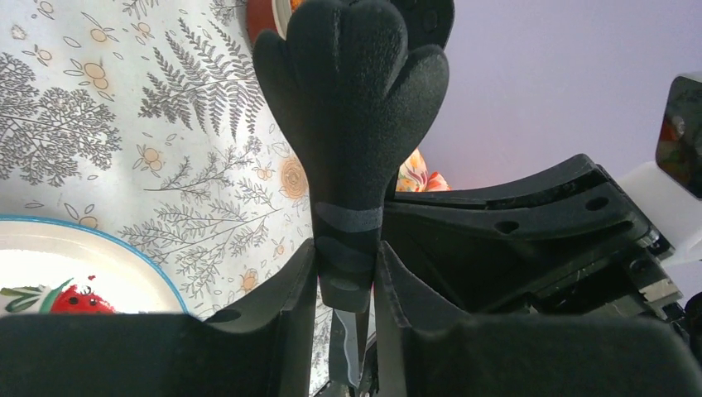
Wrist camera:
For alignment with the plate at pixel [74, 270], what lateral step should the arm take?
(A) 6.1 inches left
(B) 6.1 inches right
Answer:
A
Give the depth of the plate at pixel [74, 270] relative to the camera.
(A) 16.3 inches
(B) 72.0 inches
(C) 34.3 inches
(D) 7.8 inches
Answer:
D
